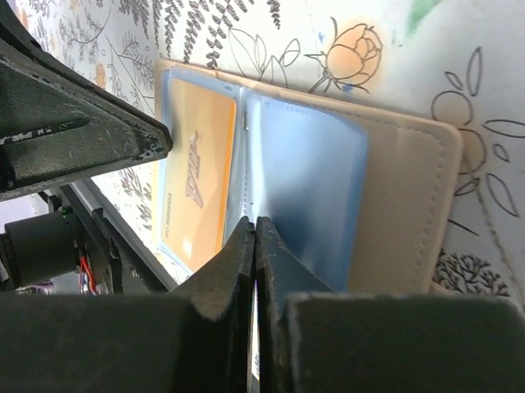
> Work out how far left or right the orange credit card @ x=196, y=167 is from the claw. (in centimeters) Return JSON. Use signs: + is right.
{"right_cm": -2.7}
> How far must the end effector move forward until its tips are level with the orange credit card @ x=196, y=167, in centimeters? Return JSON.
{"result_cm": 3.8}
